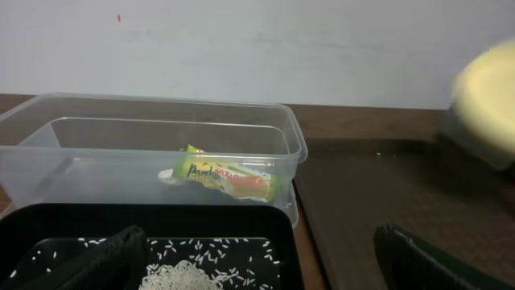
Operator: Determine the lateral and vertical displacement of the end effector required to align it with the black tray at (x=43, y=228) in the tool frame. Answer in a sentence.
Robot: Move 215 millimeters to the left and 115 millimeters down.
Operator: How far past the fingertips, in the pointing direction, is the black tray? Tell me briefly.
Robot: 124 millimeters forward.
